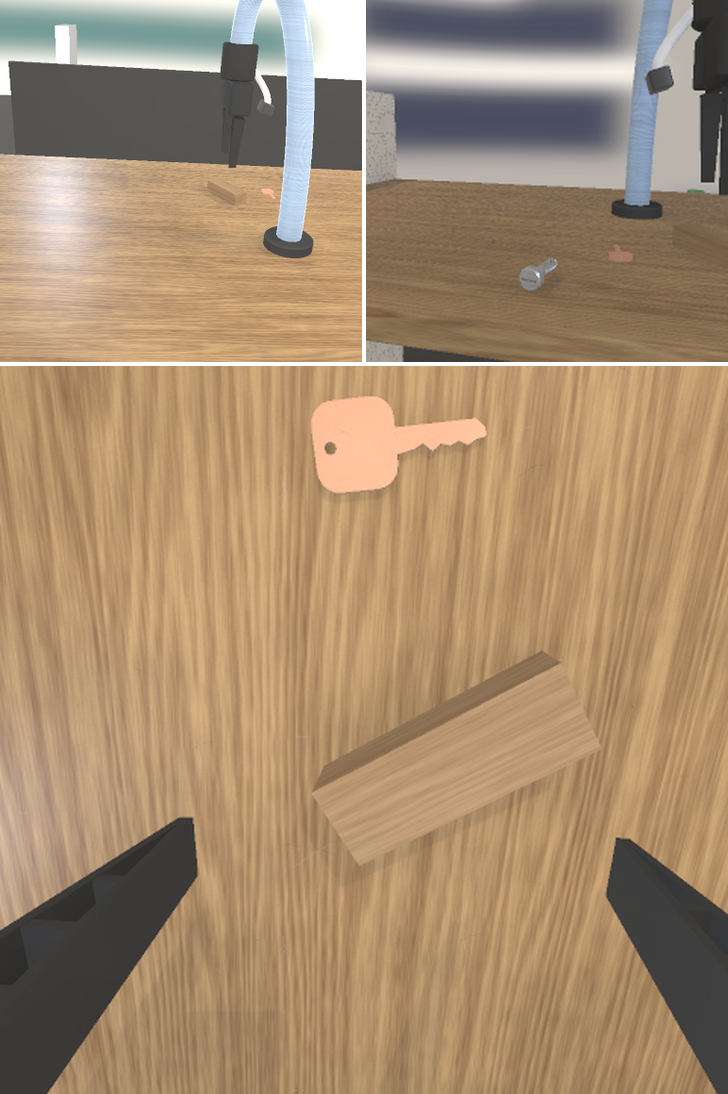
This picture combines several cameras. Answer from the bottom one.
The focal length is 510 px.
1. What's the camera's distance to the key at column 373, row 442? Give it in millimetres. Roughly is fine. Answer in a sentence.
The distance between the lens and the key at column 373, row 442 is 171mm.
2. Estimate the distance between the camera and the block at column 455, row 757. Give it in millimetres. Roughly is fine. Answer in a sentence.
The block at column 455, row 757 lies at roughly 176mm from the camera.
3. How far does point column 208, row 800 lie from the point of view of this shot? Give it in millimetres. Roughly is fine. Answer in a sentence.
Relative to the camera, point column 208, row 800 sits at a depth of 221mm.
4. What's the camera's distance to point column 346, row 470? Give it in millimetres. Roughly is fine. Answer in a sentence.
In this image, the depth of point column 346, row 470 is roughly 174mm.
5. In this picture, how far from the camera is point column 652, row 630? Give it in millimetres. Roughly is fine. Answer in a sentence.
From where the picture was taken, point column 652, row 630 is about 182mm away.
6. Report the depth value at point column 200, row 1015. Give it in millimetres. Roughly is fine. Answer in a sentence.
Seen from the camera, point column 200, row 1015 lies at a depth of 258mm.
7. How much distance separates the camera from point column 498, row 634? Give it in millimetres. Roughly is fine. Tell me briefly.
Point column 498, row 634 appears at a camera distance of 189mm.
